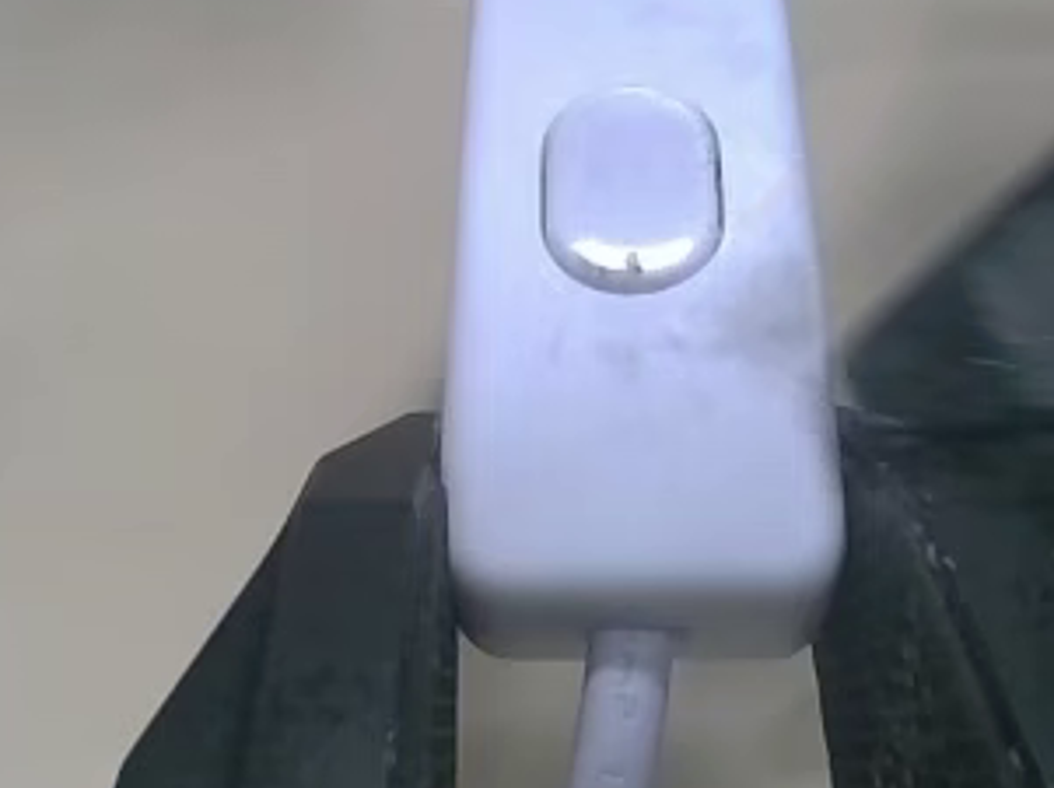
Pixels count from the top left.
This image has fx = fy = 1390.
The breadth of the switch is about 1.2 centimetres.
